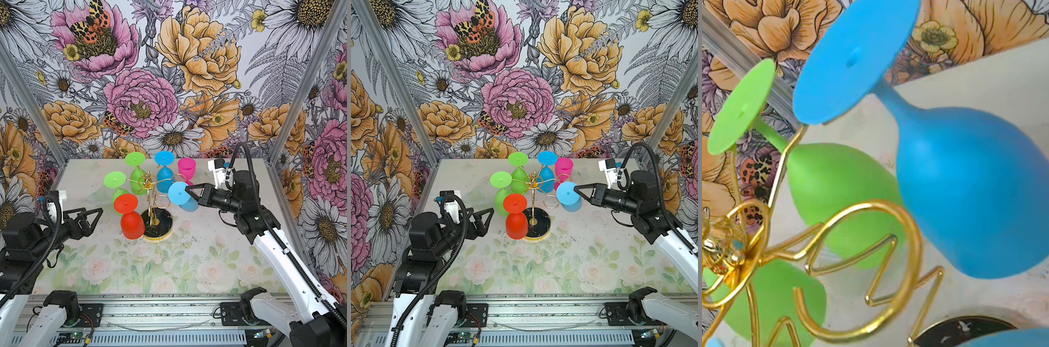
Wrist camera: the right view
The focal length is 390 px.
Let me check the distance from pixel (x=709, y=61) to pixel (x=974, y=157). Give it in cm. Round it. Tell me briefly. -> About 71 cm apart.
Tell me the distance from the viewpoint to pixel (x=856, y=15). Give it in cm. Round it. Tell me briefly. -> Around 23 cm.
How far is pixel (x=856, y=15) away from pixel (x=847, y=32) (cm)? Round it. Tell me briefly. -> Estimated: 1 cm.
what is distance of pixel (x=743, y=25) to the camera
Give it in cm. Round it. Answer in a sentence. -> I'd estimate 78 cm.
Quick one: depth of pixel (x=817, y=250) (cm)? Round it. Answer in a sentence. -> Its depth is about 25 cm.
Which one is closer up, pixel (x=709, y=61) or pixel (x=847, y=32)? Answer in a sentence. -> Pixel (x=847, y=32) is closer to the camera.
how far pixel (x=743, y=25) from pixel (x=817, y=250)
Give it in cm. Round it. Tell me briefly. -> Around 66 cm, point to point.
Camera-to-pixel (x=974, y=157) range (cm)? Round it. Tell me briefly. -> About 24 cm from the camera.
